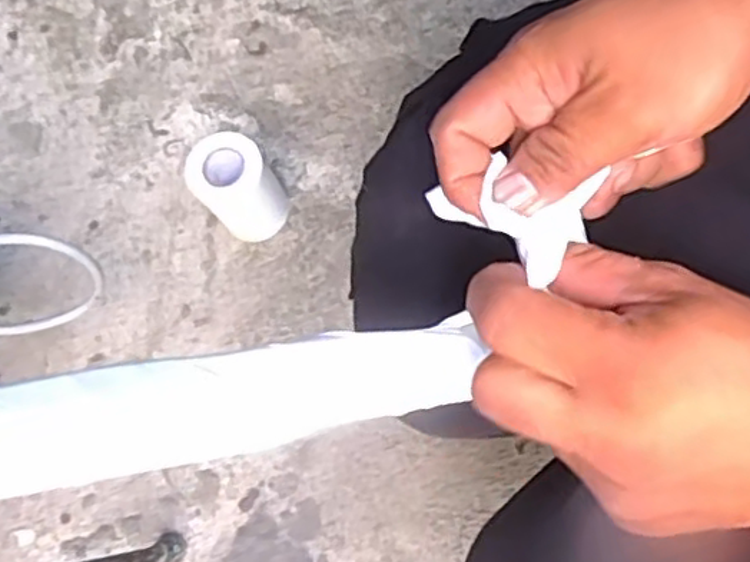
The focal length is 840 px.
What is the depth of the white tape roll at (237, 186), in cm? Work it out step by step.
Endpoints: (197, 141), (281, 229)
Real size ≈ 10.4 cm
Apparent size = sqrt((281 - 197)^2 + (229 - 141)^2) = 122 px
Distance from the camera = focal length * real size / apparent size = 840 * 10.4 / 122 = 71.6 cm
